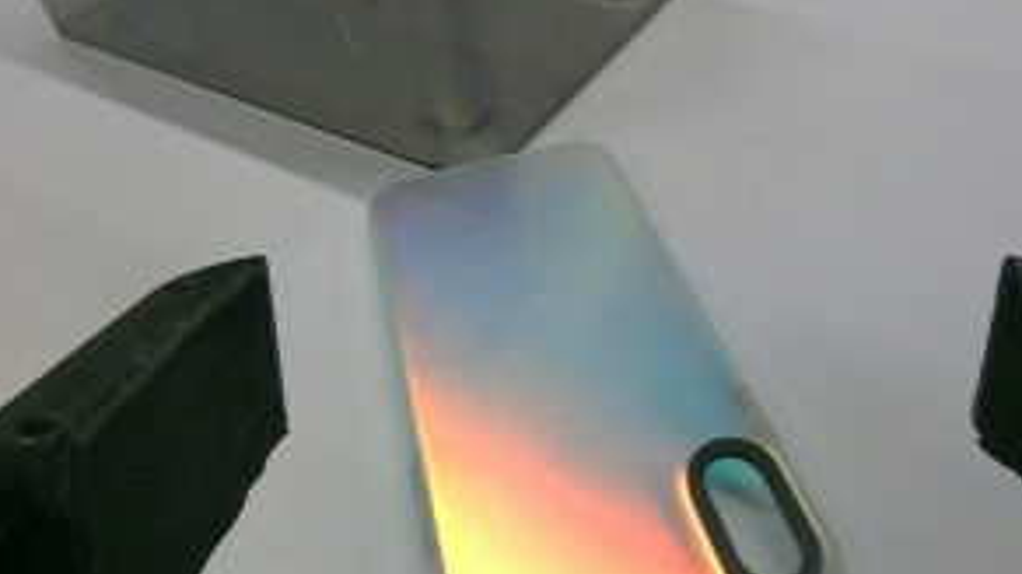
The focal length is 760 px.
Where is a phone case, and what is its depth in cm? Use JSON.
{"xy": [628, 540], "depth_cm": 15.2}
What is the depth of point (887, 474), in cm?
16.2
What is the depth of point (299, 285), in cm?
20.7
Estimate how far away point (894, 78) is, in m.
0.274
